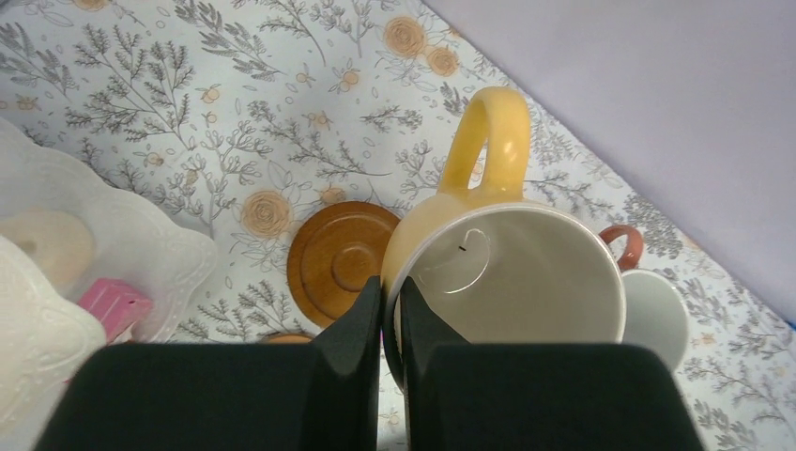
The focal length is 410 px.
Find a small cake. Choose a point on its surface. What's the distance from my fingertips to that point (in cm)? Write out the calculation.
Where the fingertips would meet: at (393, 281), depth ≈ 14.9 cm
Small cake: at (117, 304), depth ≈ 27.2 cm
Ahead = object depth - fingertip depth = 27.2 - 14.9 = 12.3 cm
Right of the fingertips ≈ -19.0 cm
Down from the fingertips ≈ 3.2 cm
Total distance = sqrt(ahead^2 + right^2 + down^2) = sqrt(12.3^2 + (-19.0)^2 + 3.2^2) = 22.9 cm
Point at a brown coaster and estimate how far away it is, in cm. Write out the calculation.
Position in the image: (338, 246)
Edge pixels: (296, 301), (378, 206)
Span in pixels = sqrt((378 - 296)^2 + (301 - 206)^2) = 125 px
True span ≈ 10.2 cm
Depth = focal length * true span / span in pixels = 410 * 10.2 / 125 = 33.5 cm
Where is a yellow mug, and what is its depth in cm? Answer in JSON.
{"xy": [512, 270], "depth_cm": 17.1}
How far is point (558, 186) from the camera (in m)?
0.387
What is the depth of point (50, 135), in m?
0.302
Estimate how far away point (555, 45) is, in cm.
32.5
